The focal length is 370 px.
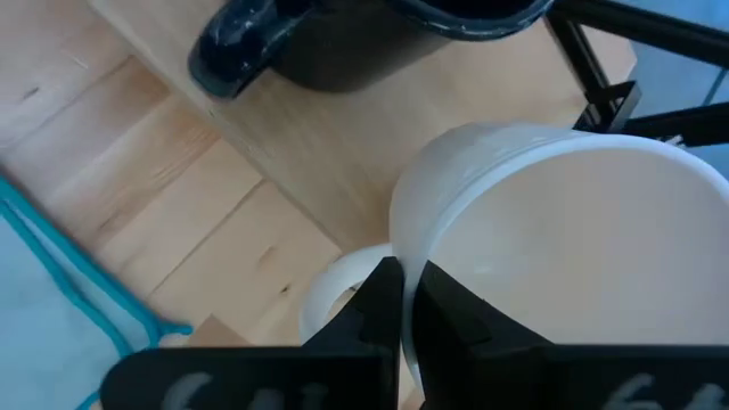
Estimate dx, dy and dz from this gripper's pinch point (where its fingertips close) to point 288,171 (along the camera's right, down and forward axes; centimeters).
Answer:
(-4.4, -3.5, 5.0)

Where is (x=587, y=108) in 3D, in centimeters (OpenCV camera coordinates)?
(15.6, -7.1, 26.0)

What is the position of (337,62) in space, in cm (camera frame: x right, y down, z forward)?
(-1.0, -5.0, 12.4)

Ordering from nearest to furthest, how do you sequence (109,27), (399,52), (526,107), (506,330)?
(506,330) → (399,52) → (109,27) → (526,107)

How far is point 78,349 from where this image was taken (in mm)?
236

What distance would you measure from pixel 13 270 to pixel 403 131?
248mm

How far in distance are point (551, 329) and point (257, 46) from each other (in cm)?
13.7

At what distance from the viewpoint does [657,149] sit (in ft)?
0.317

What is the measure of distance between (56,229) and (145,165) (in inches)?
2.58

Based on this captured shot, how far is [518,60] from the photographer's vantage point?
225 millimetres

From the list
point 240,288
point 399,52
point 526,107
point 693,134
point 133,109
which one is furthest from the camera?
point 693,134

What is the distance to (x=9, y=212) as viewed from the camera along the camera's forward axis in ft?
0.718

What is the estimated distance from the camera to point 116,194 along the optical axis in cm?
25.2

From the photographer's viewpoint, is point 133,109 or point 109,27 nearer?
point 109,27

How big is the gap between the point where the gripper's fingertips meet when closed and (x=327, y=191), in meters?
0.071

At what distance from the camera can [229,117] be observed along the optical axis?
0.147 metres

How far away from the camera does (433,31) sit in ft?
0.284

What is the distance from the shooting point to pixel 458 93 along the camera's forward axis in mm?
203

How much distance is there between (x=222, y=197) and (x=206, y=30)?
0.211 m

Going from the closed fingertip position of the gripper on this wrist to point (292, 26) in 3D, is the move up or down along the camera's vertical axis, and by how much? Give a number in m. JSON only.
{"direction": "up", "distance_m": 0.065}

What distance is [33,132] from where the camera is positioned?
0.230 metres

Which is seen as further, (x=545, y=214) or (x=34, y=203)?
(x=34, y=203)

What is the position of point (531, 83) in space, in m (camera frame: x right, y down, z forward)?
(0.103, -0.079, 0.231)

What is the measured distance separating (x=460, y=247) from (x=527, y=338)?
0.263ft

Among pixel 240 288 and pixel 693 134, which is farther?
pixel 693 134

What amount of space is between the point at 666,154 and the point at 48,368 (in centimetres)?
33.2

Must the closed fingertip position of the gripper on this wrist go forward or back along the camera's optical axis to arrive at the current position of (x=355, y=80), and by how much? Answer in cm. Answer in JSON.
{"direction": "forward", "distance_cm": 3.4}
